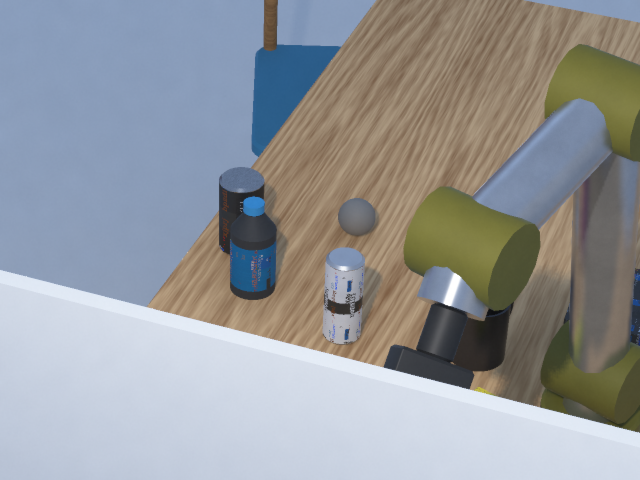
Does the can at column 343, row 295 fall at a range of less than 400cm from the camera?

yes

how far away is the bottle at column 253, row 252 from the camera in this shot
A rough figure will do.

245cm

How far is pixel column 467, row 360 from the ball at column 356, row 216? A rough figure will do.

34cm

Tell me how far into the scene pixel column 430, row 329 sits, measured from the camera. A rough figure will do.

186cm

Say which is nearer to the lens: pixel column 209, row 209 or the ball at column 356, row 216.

the ball at column 356, row 216

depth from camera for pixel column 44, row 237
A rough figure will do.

385cm

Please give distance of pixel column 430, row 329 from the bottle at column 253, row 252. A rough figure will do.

63cm

